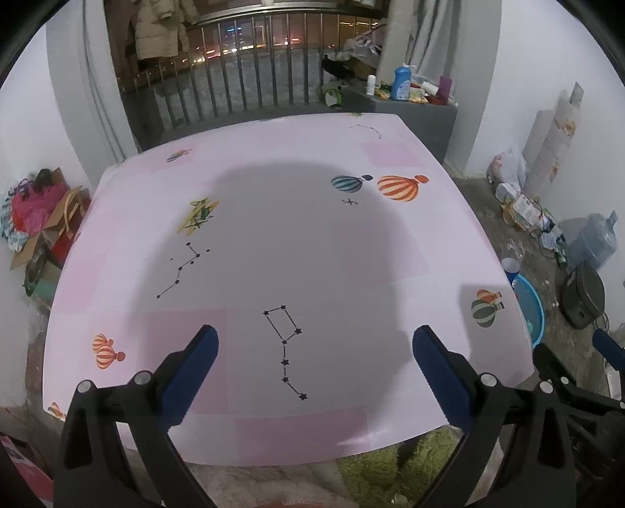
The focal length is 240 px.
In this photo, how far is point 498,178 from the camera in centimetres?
109.8

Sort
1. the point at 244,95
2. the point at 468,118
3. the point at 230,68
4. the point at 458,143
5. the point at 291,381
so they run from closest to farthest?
1. the point at 291,381
2. the point at 468,118
3. the point at 458,143
4. the point at 230,68
5. the point at 244,95

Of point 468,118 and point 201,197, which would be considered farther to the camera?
point 468,118

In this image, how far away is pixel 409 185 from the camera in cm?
32.4

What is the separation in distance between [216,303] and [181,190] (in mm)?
225

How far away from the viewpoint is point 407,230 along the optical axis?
0.884 feet

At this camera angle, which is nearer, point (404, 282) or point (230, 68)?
point (404, 282)

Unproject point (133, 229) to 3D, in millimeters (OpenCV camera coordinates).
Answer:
(-269, -51, 283)

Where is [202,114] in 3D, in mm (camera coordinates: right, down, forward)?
(-1141, -1539, 1934)

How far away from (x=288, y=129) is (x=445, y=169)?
47.67 inches

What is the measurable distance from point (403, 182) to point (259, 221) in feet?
0.72

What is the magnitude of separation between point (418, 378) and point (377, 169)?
0.999 ft

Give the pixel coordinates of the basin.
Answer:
(533, 308)

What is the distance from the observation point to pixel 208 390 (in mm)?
165

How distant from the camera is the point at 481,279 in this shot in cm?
22.4

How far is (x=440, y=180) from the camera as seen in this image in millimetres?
341

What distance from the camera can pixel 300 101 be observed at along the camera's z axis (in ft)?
6.75

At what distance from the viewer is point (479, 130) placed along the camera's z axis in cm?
95.4
